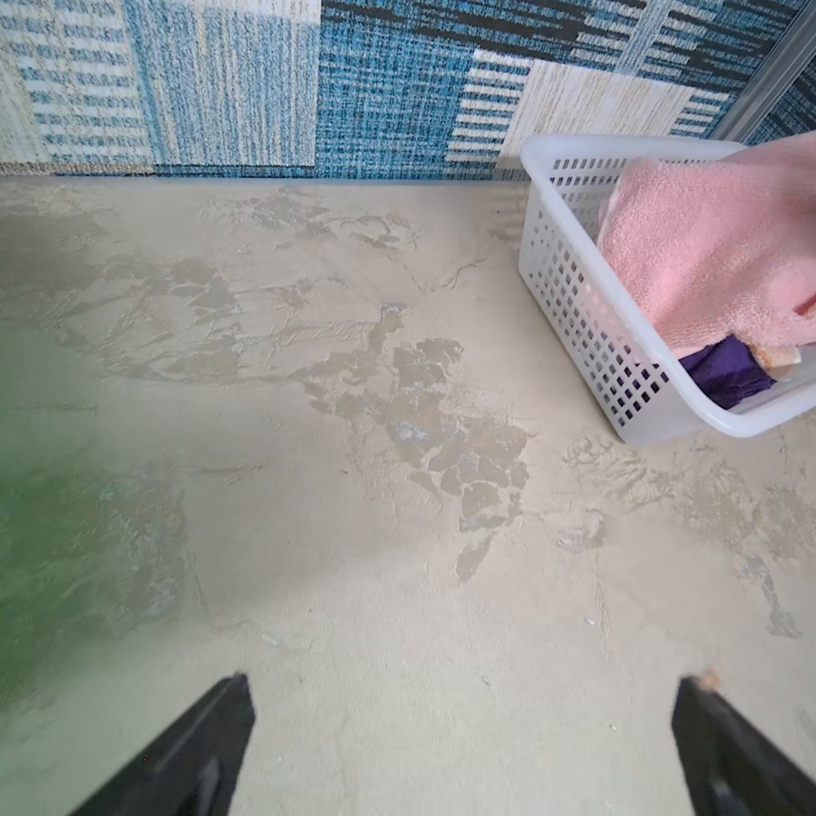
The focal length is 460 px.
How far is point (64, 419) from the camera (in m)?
0.252
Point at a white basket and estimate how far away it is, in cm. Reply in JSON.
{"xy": [649, 395], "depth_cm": 31.6}
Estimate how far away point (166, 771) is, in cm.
6.7
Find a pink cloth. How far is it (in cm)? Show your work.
Location: (736, 253)
Endpoints: (729, 156), (763, 346)
Size in pixels = √((763 - 729)² + (346 - 156)²) = 193 px
True size ≈ 13.4 cm
Distance = focal length · true size / size in pixels = 460 · 13.4 / 193 = 31.9 cm
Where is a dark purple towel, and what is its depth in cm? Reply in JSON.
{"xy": [722, 366], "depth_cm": 35.9}
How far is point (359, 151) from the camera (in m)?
0.448
